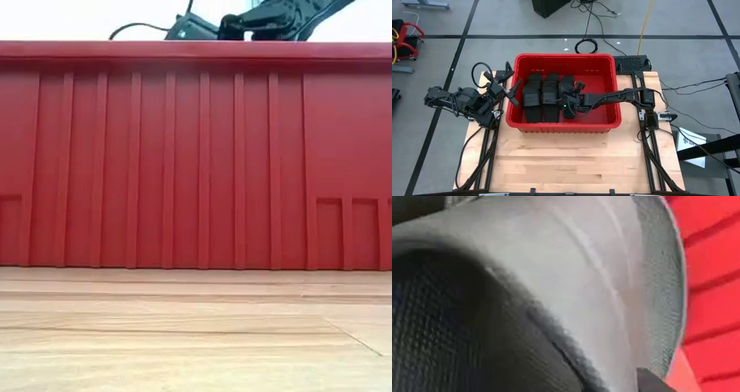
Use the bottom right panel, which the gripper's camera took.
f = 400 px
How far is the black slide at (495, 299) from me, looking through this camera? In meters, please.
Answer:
0.117 m
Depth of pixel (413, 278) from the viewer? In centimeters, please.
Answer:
10.4 cm
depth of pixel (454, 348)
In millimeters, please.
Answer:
115 mm
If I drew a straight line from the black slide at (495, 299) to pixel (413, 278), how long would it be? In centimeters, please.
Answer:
2.3 cm
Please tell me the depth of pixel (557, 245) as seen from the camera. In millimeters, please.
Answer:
84 mm
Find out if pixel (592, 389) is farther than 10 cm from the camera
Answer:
No
